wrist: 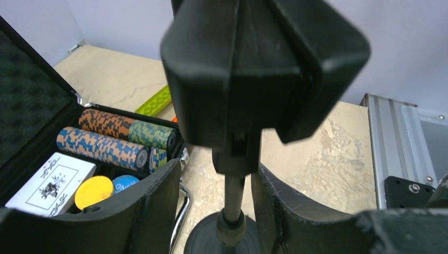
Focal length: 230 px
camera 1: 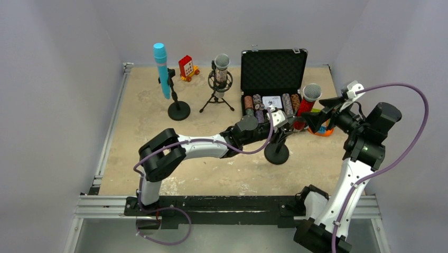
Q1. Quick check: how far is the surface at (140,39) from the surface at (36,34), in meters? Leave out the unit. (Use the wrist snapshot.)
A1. 0.223

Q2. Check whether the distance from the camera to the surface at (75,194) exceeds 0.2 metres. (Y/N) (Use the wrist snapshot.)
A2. Y

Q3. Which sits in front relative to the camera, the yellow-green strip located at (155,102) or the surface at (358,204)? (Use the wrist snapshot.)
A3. surface at (358,204)

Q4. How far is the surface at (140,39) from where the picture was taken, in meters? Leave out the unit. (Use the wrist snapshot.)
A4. 0.562

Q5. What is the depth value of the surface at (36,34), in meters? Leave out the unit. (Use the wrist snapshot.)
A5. 0.509

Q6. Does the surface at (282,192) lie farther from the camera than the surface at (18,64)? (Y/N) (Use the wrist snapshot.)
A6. N

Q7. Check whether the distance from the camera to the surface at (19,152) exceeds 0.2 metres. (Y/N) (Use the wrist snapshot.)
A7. Y

